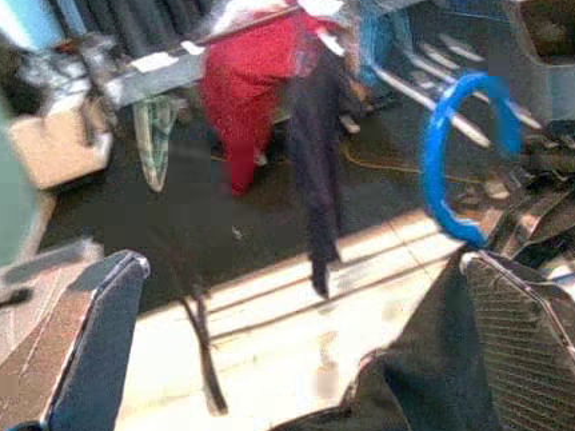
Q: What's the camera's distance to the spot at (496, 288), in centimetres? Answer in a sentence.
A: In this image, the depth of the spot at (496, 288) is roughly 10.2 cm.
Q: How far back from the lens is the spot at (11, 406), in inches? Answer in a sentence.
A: Looking through the camera, the spot at (11, 406) is about 2.7 in away.
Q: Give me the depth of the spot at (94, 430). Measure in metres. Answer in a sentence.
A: The range from the camera to the spot at (94, 430) is 0.076 m.
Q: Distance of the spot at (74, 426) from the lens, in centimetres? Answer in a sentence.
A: Measured from the camera, the spot at (74, 426) is 7.1 cm away.
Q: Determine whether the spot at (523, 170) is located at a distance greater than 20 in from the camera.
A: Nope.
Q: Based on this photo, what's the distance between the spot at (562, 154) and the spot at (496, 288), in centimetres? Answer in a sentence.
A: The spot at (562, 154) and the spot at (496, 288) are 17.6 cm apart.
